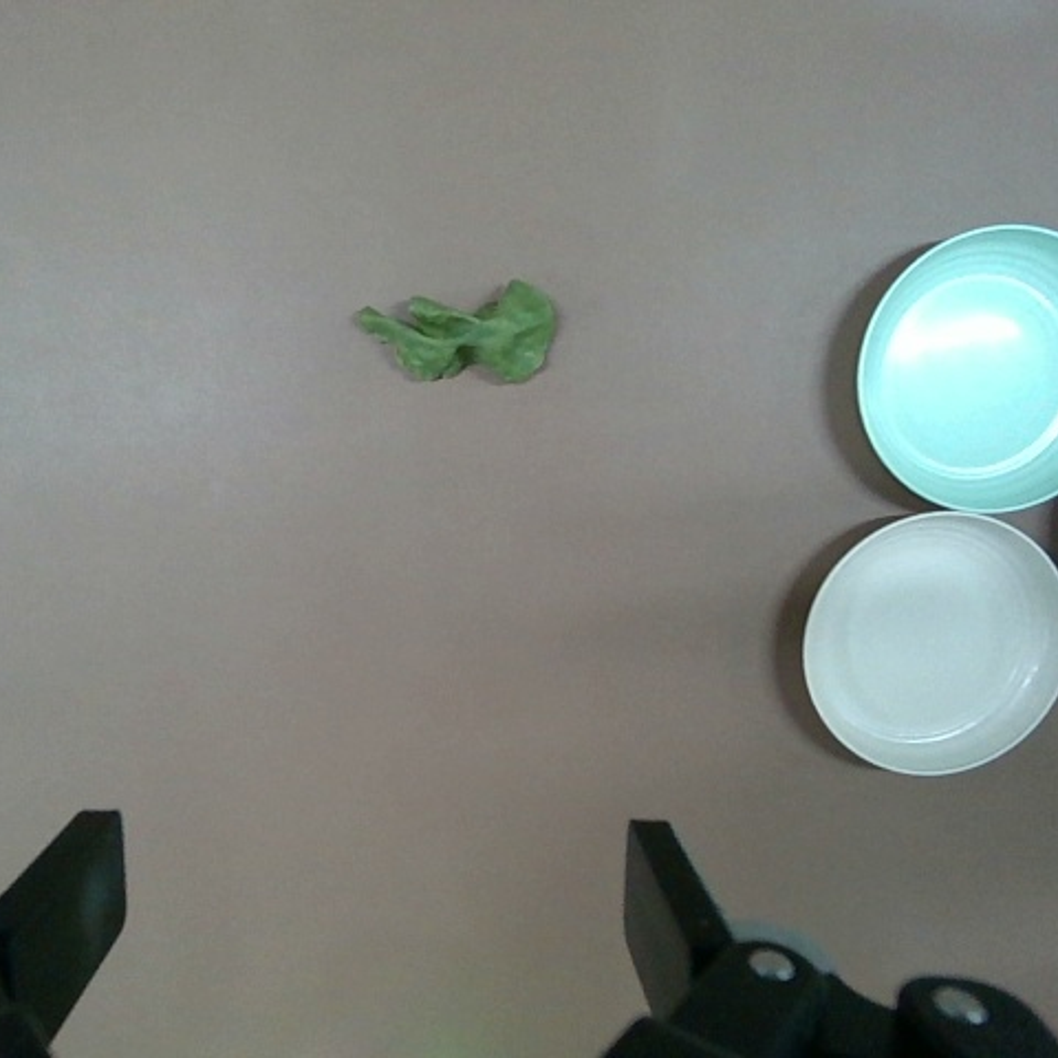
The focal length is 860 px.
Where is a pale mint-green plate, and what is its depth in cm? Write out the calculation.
Location: (992, 358)
Endpoints: (992, 228), (992, 510)
Apparent size = 510 - 228 = 282 px
True size ≈ 19.6 cm
Distance = focal length · true size / apparent size = 860 · 19.6 / 282 = 59.8 cm
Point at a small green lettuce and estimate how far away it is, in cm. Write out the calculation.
Location: (508, 336)
Endpoints: (395, 352), (553, 324)
Apparent size = √((553 - 395)² + (352 - 324)²) = 160 px
True size ≈ 11.1 cm
Distance = focal length · true size / apparent size = 860 · 11.1 / 160 = 59.7 cm
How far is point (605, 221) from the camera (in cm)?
60.0
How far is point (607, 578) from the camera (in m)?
0.635
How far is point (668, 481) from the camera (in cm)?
62.5
